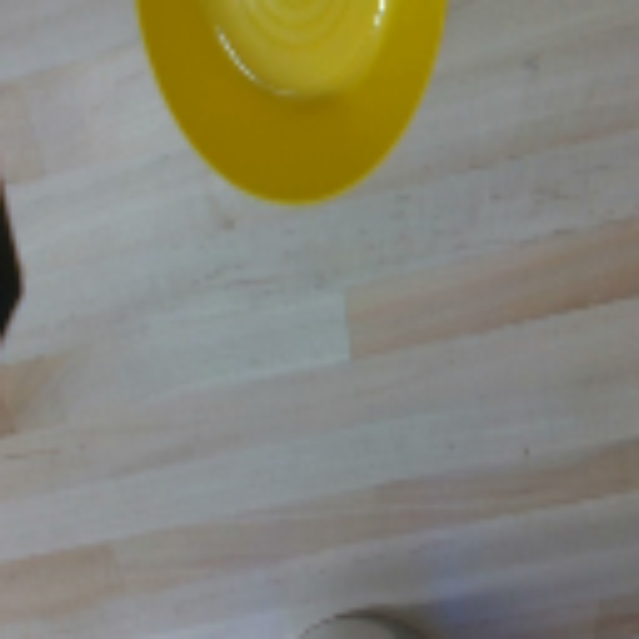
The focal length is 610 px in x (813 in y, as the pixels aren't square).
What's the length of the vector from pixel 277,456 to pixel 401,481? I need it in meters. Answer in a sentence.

That's roughly 0.079 metres.

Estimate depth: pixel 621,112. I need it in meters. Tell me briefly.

Estimated at 0.288 metres.

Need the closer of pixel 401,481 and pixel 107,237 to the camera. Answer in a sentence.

It's pixel 107,237.

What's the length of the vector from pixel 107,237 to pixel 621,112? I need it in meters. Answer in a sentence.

That's roughly 0.252 metres.

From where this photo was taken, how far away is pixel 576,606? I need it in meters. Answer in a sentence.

The depth is 0.433 metres.

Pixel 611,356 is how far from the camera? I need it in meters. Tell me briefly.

Depth: 0.345 metres.

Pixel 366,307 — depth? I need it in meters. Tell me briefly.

Somewhere near 0.332 metres.

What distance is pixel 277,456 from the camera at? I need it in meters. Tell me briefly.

Approximately 0.376 metres.

